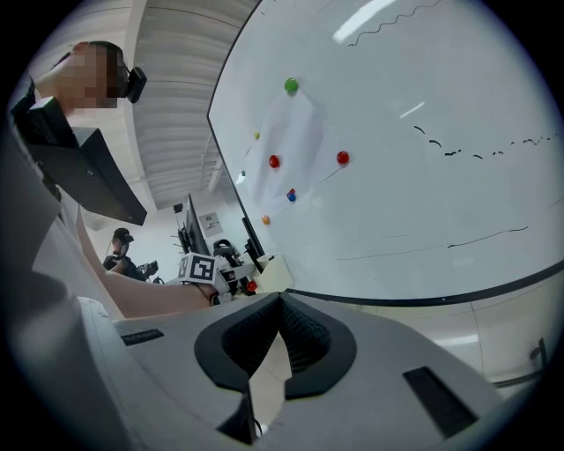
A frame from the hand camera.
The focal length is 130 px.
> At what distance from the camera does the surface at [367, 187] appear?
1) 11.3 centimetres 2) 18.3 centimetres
2
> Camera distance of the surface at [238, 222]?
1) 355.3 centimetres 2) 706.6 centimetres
1
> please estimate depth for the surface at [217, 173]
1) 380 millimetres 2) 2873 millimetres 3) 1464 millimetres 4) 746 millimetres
2
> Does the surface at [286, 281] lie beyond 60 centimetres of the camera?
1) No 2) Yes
1
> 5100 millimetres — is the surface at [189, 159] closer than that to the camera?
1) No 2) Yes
2
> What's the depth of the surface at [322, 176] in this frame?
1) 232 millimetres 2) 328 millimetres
1
